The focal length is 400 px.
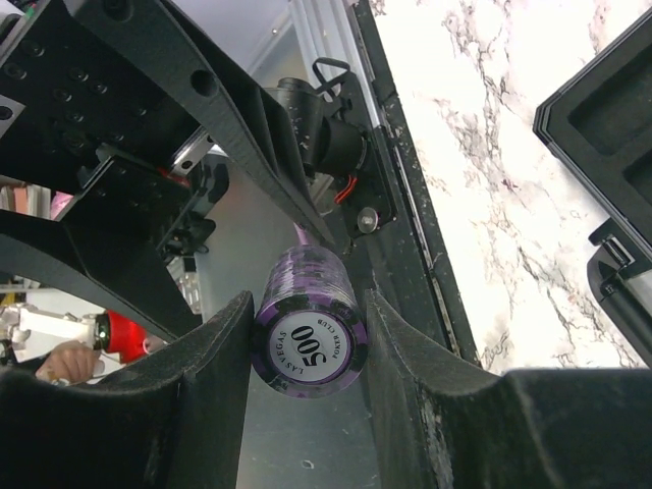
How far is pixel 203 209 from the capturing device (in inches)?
27.73

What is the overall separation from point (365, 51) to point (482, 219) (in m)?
0.265

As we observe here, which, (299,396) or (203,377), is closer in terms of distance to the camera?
(203,377)

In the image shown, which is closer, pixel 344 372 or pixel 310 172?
pixel 344 372

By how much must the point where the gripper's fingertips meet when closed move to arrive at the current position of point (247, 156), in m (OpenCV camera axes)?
(-0.025, -0.054, 0.002)

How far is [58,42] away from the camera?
0.429 feet

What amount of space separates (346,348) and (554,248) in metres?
0.252

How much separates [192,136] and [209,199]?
1.665ft

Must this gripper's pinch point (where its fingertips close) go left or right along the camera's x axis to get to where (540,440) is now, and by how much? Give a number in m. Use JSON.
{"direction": "right", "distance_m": 0.025}

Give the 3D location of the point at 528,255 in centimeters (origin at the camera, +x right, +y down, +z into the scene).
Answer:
(16.5, 0.6, 32.9)

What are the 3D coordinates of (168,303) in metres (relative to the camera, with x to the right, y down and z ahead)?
(-0.079, 0.027, 0.195)

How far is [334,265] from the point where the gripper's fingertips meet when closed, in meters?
0.021

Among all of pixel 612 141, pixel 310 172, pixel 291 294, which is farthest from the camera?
pixel 310 172

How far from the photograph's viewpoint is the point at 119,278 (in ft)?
0.590

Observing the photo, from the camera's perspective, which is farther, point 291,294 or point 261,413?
point 261,413

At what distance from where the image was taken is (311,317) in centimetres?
13.0

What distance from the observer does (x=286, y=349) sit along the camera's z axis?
0.133m

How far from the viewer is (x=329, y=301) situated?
129mm

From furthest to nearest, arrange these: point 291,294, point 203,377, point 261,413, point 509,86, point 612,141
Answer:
1. point 261,413
2. point 509,86
3. point 612,141
4. point 291,294
5. point 203,377

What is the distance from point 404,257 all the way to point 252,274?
0.994 feet

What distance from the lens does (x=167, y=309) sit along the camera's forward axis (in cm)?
19.0

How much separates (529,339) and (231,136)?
293 millimetres

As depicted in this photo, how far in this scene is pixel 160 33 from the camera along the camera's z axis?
124mm

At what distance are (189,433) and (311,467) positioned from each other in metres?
0.507

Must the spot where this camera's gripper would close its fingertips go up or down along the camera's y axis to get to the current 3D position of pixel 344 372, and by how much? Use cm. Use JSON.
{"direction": "down", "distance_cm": 2.3}

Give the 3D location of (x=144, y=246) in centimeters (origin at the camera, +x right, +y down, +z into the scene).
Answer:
(-9.9, -0.1, 21.3)

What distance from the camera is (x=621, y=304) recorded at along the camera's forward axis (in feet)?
0.849
